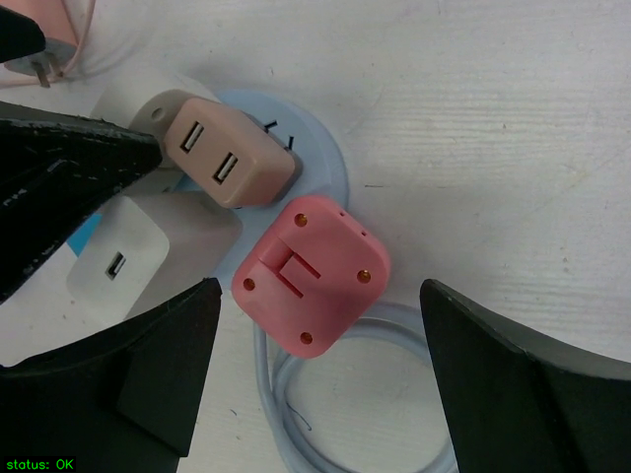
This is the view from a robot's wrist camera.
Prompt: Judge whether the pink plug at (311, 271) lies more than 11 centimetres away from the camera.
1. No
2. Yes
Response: 2

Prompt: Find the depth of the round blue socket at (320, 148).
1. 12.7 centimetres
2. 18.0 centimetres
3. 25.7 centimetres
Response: 2

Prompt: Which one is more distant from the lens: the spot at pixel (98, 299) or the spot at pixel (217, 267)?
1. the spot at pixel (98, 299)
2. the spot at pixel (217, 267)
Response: 2

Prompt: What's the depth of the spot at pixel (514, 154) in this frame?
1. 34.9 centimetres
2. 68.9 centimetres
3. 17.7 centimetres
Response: 3

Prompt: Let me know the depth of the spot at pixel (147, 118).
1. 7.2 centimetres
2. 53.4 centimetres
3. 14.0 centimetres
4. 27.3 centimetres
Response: 3

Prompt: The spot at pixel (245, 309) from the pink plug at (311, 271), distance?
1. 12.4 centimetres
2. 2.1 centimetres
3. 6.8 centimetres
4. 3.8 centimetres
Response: 4

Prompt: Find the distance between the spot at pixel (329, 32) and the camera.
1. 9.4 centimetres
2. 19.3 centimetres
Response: 2

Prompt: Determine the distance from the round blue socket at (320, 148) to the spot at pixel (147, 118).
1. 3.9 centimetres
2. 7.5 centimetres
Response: 2

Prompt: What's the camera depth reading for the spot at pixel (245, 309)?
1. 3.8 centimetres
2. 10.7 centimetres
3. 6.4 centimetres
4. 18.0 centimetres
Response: 4

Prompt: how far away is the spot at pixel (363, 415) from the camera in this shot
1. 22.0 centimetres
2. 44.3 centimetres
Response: 1

